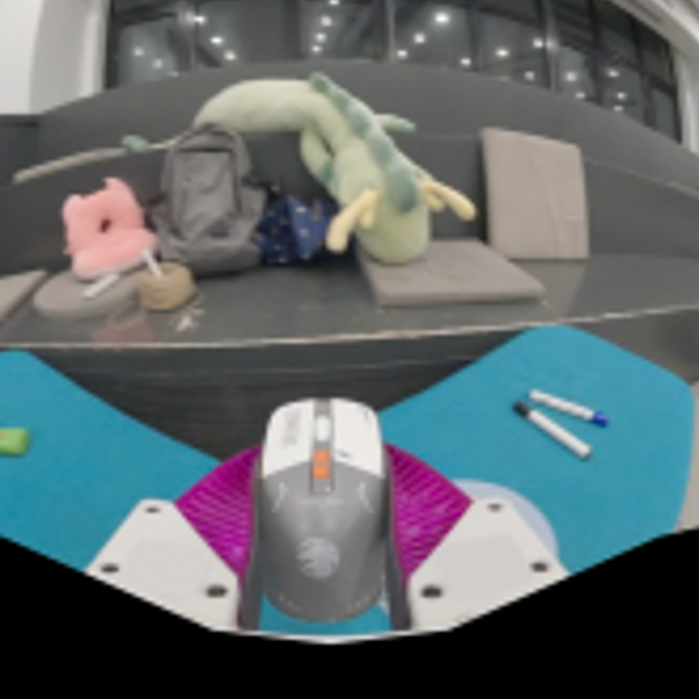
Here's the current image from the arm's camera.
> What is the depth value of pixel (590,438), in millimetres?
440
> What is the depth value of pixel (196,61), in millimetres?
1836
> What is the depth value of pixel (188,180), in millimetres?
895
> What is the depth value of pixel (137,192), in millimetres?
1007
